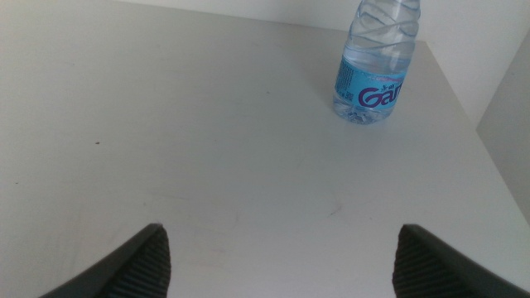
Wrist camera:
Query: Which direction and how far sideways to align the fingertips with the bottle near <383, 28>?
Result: 10.1 cm to the right, more or less.
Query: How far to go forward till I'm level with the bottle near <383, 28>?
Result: About 26.0 cm.
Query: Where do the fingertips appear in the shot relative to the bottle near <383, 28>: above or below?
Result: The fingertips appear below the bottle near <383, 28> in the shot.
